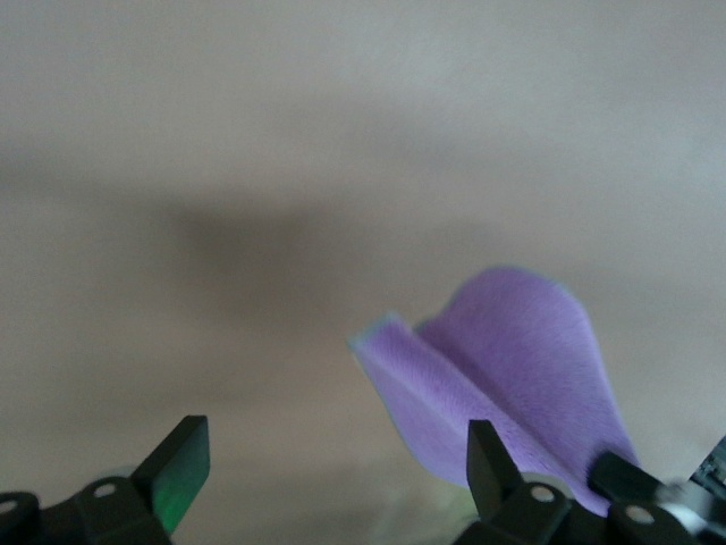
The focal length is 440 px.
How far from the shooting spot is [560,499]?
0.339 ft

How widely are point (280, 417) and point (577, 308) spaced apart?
405 millimetres

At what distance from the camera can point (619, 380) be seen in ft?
2.639

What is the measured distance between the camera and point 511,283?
28.3 cm

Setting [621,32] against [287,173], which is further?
[621,32]

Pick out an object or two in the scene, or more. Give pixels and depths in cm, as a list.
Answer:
- blurred brown table [284, 126]: 39.2 cm
- folded towel [512, 362]: 26.1 cm

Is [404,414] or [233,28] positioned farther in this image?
[233,28]

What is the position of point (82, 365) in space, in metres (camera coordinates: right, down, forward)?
(-0.282, 0.087, 0.432)

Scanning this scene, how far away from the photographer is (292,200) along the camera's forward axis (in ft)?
1.400

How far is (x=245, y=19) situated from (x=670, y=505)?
0.449 meters

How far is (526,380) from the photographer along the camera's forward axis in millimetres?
255

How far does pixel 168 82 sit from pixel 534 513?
377 mm

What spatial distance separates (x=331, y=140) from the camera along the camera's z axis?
41.2cm

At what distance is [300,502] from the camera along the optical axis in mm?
651

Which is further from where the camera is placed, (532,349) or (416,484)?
(416,484)

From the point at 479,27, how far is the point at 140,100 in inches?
12.07

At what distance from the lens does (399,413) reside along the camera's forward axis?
252 mm

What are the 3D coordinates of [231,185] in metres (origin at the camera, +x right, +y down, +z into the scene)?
(-0.123, -0.084, 0.401)
